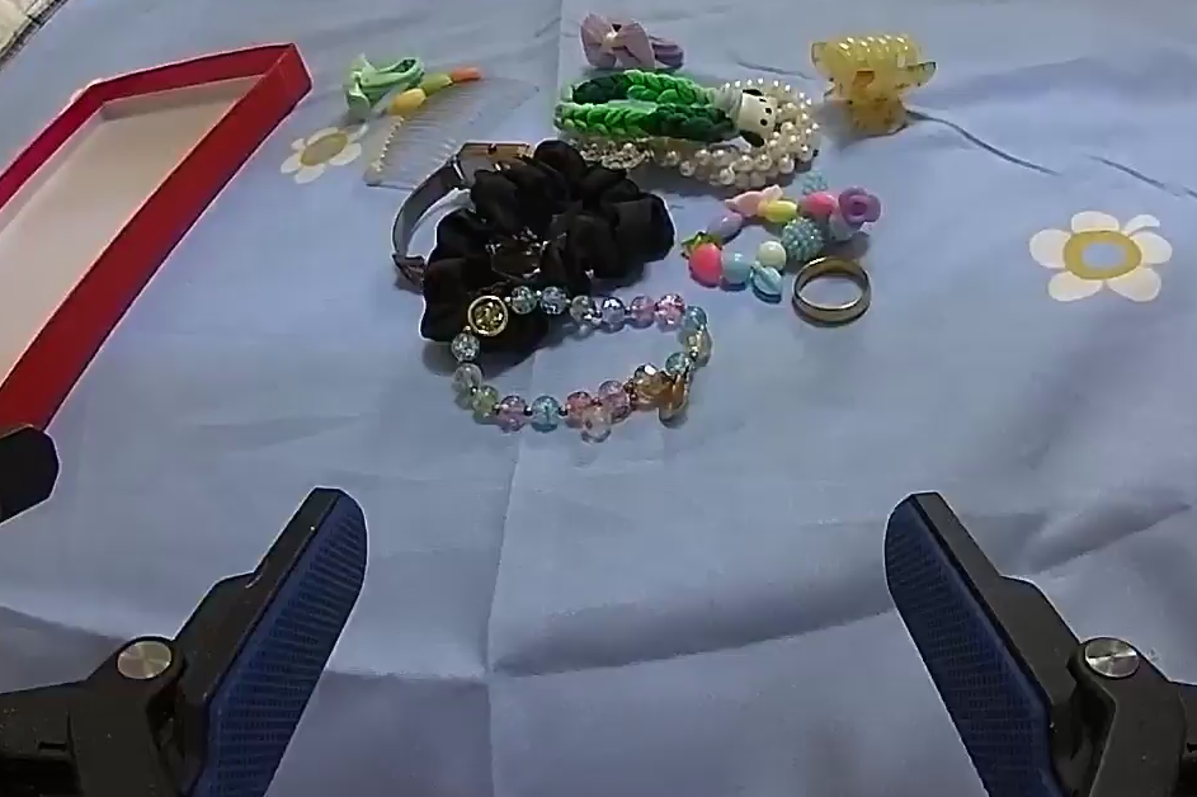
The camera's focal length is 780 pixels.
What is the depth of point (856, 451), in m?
0.187
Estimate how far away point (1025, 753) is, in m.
0.065
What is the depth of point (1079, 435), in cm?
17.0
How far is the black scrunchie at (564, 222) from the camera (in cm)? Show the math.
True span ≈ 7.6 cm
Edges: (426, 265), (644, 193)
Span in pixels = √((644 − 426)² + (265 − 193)²) = 230 px
Depth = focal length × true span / span in pixels = 780 × 7.6 / 230 = 25.8 cm
